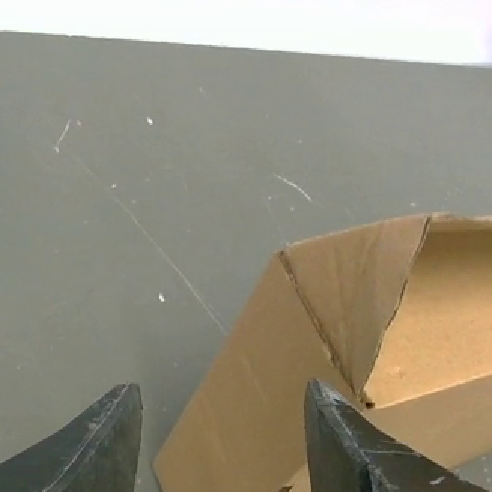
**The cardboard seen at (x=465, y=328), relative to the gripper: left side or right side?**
right

